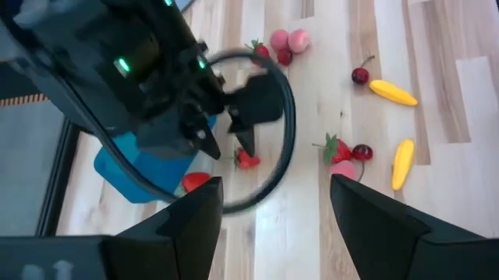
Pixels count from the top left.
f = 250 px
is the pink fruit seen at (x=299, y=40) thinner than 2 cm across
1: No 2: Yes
1

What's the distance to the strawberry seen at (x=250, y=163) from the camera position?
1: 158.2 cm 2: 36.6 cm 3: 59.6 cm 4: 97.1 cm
2

